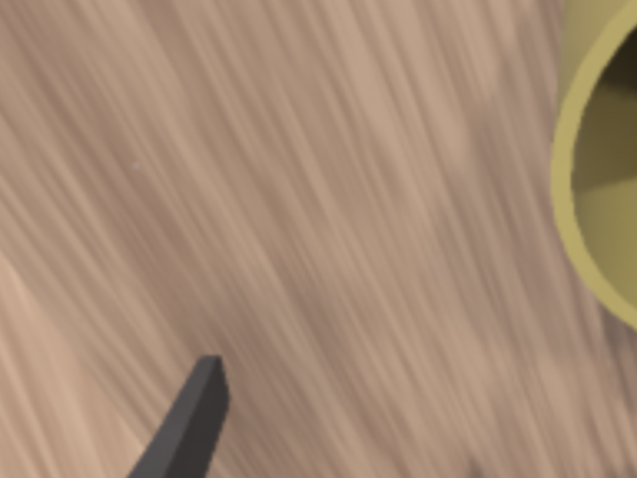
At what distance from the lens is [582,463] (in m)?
0.322

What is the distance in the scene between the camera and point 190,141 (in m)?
0.273

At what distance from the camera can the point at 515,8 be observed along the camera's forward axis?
23.8 centimetres

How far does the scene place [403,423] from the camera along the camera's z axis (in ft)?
1.056

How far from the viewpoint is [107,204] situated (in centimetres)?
28.8
